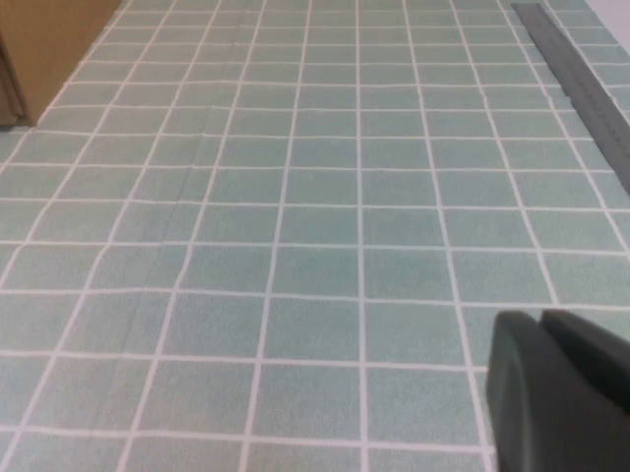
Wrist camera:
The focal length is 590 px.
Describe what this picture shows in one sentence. A mostly empty green surface marked with a grid of pale lines stretches away from the camera, with a few objects only partly visible around its edges.
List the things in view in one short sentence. There is a green surface with pale grid lines, part of a brown object, a long dark grey strip, and a blurry dark shape at the bottom right.
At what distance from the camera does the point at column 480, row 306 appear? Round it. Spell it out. Twelve inches
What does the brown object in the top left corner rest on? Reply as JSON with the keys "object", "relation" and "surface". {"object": "brown object", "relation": "on", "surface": "green surface with a grid of pale lines"}
